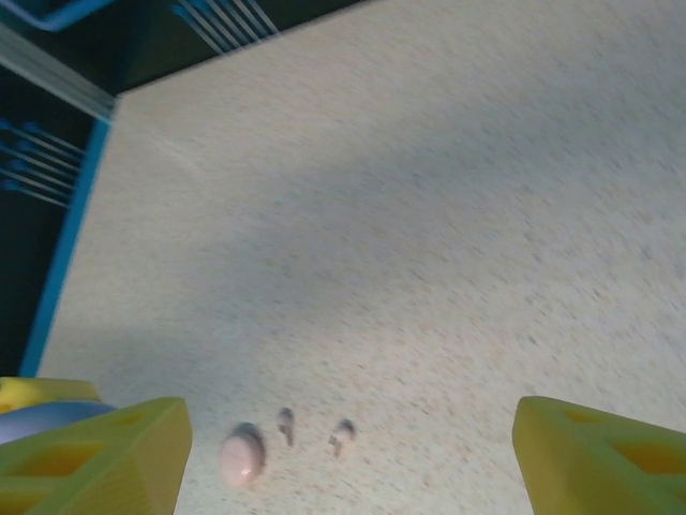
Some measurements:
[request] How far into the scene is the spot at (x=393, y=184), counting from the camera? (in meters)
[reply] Approximately 0.431m.
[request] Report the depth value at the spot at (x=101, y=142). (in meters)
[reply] I'd estimate 0.803m.
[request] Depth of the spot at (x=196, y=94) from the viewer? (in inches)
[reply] 25.9in.
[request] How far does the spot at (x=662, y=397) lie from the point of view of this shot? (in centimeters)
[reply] The depth is 27.8cm.
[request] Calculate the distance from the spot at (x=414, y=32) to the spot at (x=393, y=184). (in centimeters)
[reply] About 19.0cm apart.
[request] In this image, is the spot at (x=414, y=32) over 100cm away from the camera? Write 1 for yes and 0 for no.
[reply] 0
